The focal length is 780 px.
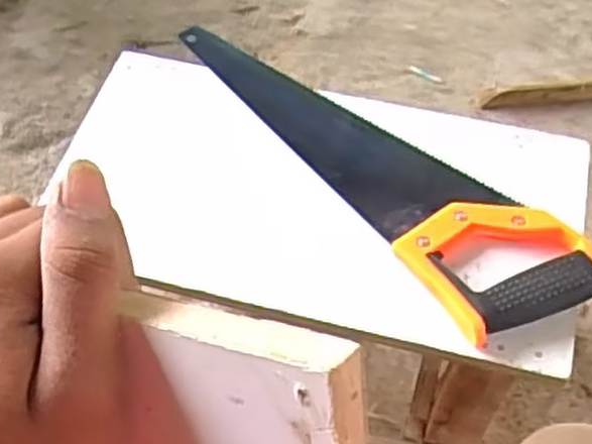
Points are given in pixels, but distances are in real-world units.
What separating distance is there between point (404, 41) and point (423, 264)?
1.998 ft

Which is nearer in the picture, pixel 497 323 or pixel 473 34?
pixel 497 323

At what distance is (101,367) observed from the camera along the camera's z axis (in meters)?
0.20

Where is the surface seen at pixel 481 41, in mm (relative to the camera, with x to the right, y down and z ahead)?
(259, -252, 1103)

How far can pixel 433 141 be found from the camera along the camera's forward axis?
66.8cm

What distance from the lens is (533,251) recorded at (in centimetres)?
59.1

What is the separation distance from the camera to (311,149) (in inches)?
25.67

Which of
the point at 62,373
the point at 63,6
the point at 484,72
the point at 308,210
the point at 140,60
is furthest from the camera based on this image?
the point at 63,6

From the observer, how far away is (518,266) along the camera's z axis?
590 millimetres

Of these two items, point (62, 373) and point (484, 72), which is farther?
point (484, 72)

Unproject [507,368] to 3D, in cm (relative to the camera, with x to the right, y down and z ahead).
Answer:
(15.1, 10.5, 56.3)

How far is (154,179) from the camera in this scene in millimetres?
635

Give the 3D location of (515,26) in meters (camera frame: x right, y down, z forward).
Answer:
(0.310, -0.275, 1.113)

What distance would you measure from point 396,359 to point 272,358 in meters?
0.62

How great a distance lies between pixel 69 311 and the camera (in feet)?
0.65

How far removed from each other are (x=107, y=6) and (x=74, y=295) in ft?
3.54

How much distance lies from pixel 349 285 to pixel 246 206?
0.357 ft

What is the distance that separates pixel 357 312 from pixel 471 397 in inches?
4.65

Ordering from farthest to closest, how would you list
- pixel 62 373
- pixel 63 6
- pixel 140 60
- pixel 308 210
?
pixel 63 6 > pixel 140 60 > pixel 308 210 > pixel 62 373

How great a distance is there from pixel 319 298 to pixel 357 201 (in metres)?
0.09

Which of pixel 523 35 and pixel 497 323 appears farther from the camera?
pixel 523 35

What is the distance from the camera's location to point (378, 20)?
114.0 centimetres

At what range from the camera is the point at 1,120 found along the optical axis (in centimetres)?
106.5
